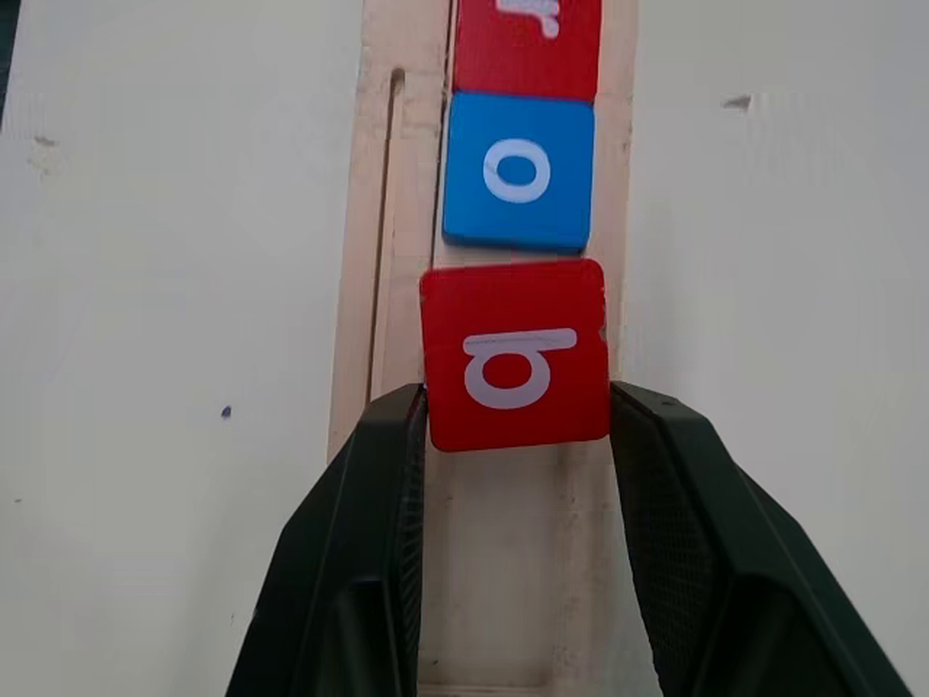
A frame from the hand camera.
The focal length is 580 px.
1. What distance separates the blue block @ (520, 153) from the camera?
Depth: 11.5 cm.
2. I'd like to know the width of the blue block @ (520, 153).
Roughly 2.9 cm.
